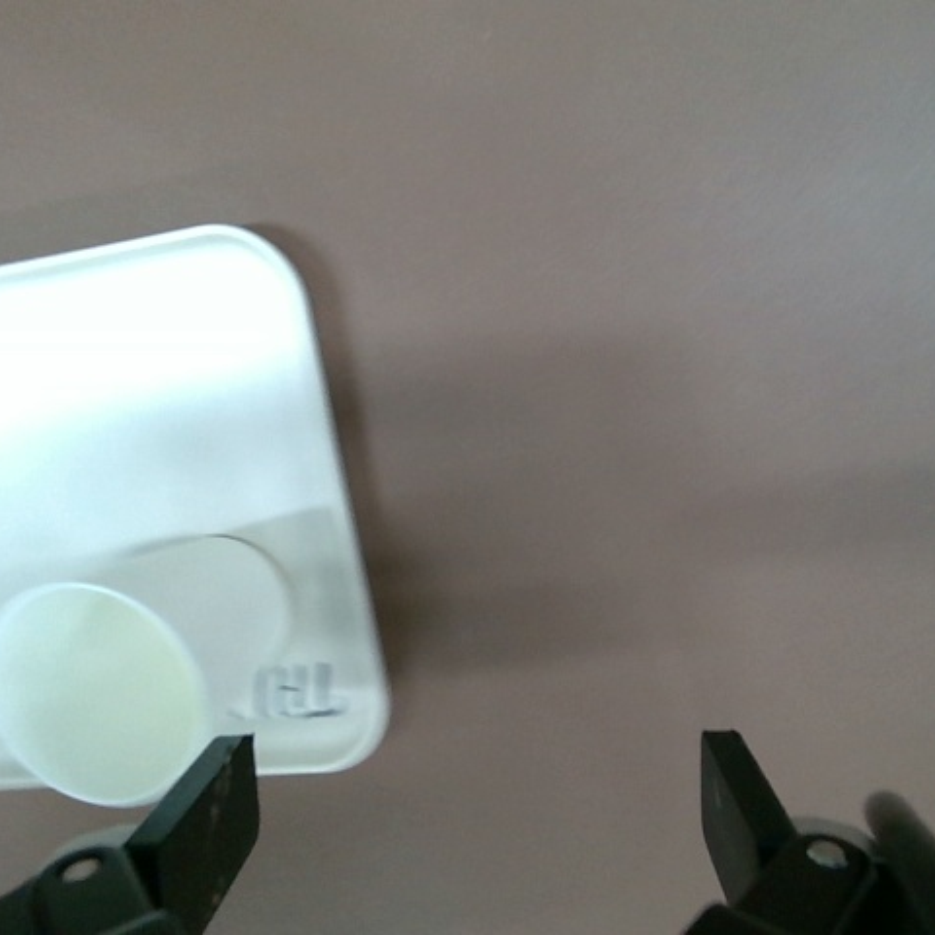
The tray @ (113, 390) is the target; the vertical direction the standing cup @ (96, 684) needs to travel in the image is up.
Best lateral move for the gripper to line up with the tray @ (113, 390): left.
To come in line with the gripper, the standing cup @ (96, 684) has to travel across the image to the right.
